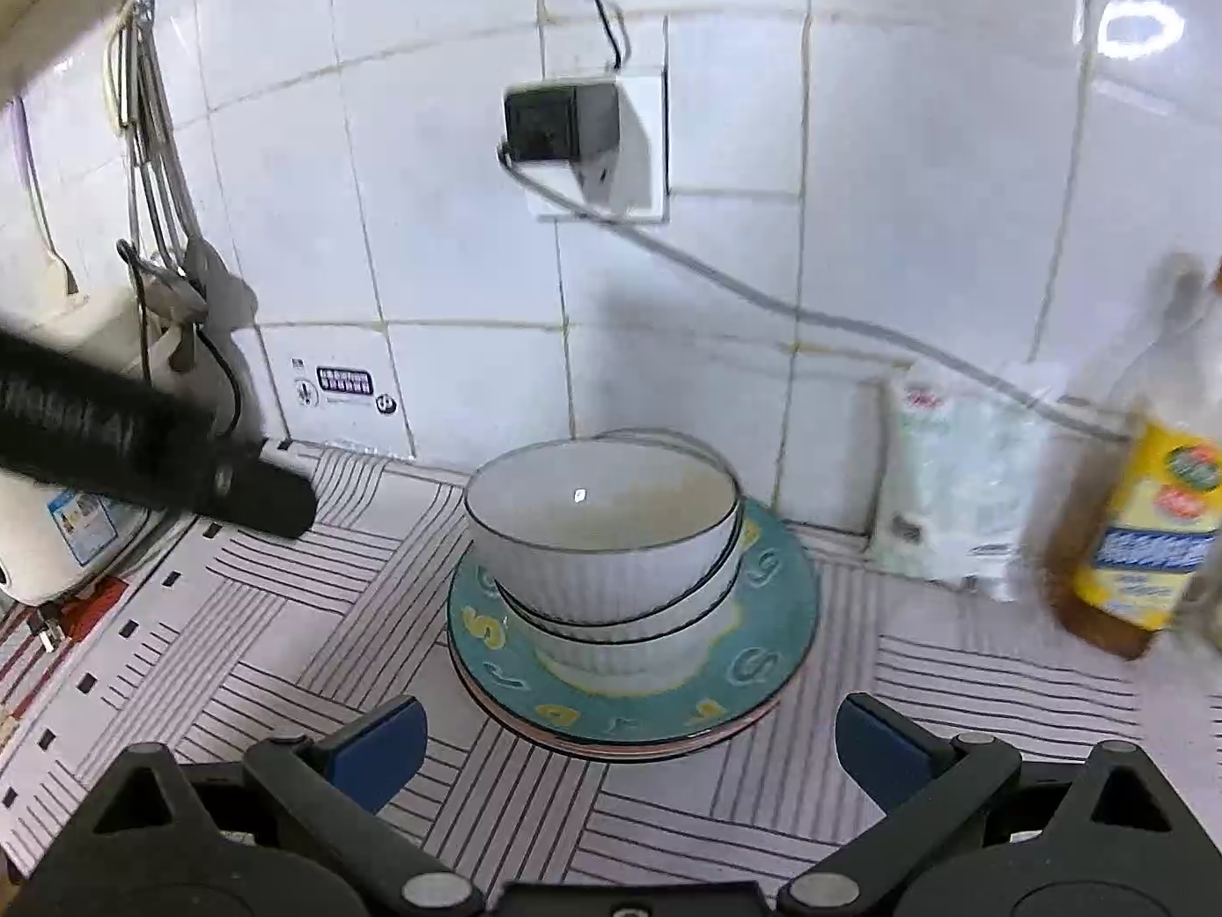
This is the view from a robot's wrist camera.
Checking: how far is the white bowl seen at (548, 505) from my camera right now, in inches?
The white bowl seen at (548, 505) sits about 11.9 inches away.
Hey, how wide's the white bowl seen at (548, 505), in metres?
Roughly 0.107 metres.
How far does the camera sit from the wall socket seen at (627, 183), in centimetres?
It's 34.9 centimetres away.
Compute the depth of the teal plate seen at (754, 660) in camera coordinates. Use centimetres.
That's 33.6 centimetres.
